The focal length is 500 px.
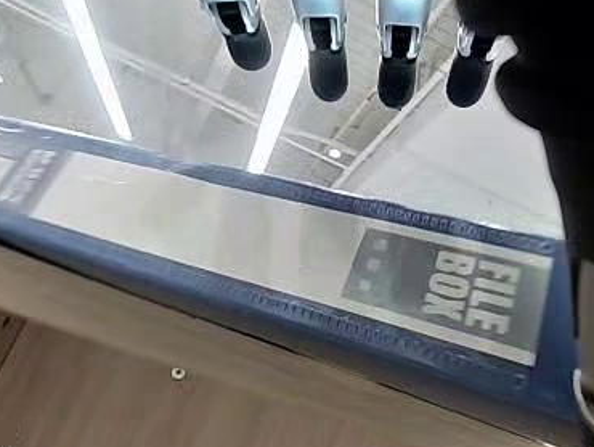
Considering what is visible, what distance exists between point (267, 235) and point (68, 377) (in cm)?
27.5

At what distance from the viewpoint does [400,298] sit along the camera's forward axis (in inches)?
4.99

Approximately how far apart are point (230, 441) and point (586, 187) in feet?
1.104

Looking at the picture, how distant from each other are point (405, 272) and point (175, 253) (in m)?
0.067

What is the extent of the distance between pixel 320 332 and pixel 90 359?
0.279 metres

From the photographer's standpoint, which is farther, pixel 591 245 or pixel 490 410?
pixel 490 410

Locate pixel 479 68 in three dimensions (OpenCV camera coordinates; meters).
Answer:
(0.055, -0.047, 0.145)

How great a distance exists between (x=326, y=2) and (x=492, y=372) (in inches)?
4.59

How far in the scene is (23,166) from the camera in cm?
17.9

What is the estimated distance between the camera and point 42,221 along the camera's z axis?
167 millimetres

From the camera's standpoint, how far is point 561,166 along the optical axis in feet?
0.209

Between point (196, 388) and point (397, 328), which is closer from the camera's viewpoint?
point (397, 328)

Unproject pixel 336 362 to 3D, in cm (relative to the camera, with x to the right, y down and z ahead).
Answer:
(1.1, 3.7, 13.6)

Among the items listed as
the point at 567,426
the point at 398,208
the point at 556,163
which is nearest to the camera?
the point at 556,163

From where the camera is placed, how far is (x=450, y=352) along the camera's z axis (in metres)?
0.119

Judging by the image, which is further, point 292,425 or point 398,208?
point 292,425

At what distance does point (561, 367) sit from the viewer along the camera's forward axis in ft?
0.362

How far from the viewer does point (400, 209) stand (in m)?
0.139

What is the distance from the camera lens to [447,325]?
0.397 ft

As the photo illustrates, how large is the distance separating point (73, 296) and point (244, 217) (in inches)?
2.21

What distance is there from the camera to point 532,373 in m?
0.112

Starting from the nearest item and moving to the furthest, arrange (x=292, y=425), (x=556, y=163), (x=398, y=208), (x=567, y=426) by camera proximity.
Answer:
(x=556, y=163) → (x=567, y=426) → (x=398, y=208) → (x=292, y=425)

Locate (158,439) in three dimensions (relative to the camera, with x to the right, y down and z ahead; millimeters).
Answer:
(-90, 144, 356)
